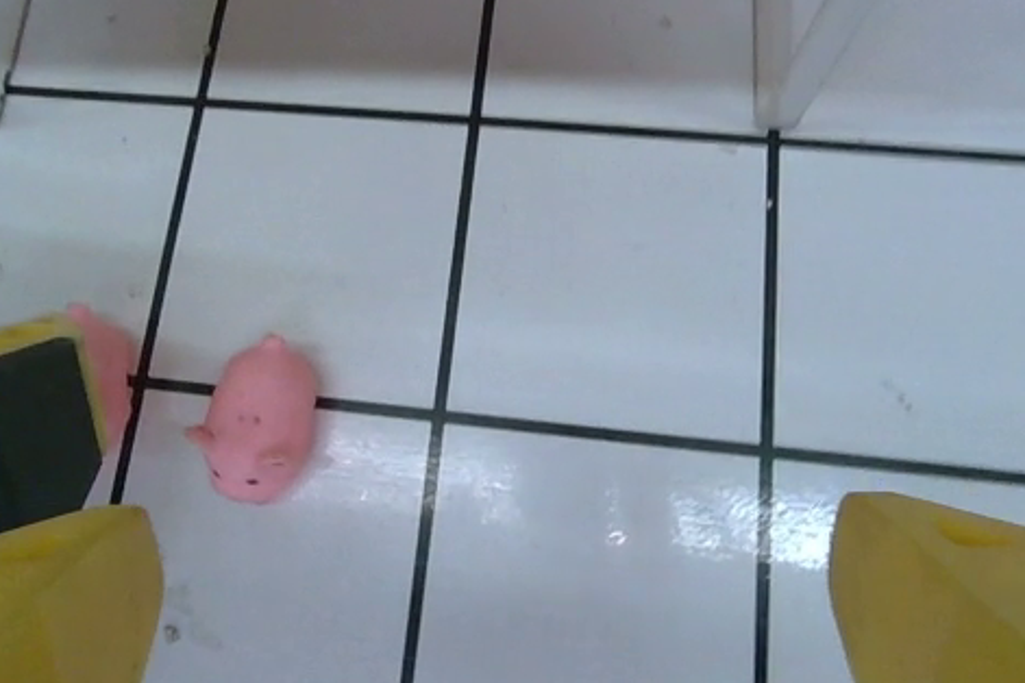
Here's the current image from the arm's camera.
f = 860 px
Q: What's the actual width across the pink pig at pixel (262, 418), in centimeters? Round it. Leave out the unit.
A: 3
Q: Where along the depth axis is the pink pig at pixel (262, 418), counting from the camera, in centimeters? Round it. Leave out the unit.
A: 25
